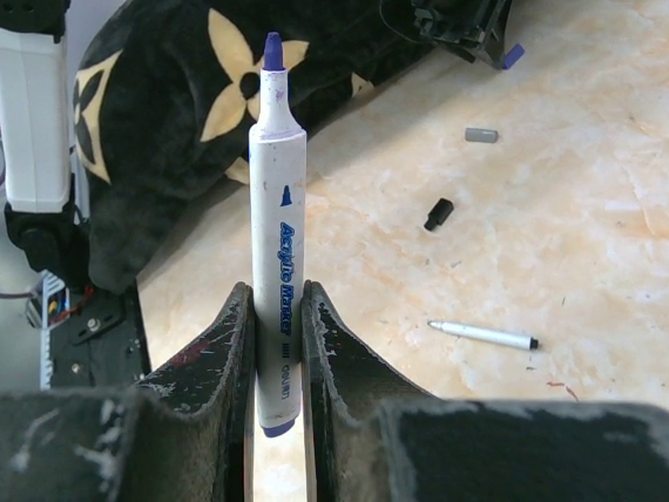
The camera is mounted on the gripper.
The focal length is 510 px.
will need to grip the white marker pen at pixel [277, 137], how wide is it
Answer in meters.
0.012 meters
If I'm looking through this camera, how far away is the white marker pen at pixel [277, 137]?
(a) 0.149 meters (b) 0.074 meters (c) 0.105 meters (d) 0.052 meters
c
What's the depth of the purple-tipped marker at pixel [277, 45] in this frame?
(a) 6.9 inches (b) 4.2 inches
b
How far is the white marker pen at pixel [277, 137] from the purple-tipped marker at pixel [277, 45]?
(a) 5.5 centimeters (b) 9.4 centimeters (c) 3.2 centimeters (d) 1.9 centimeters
d
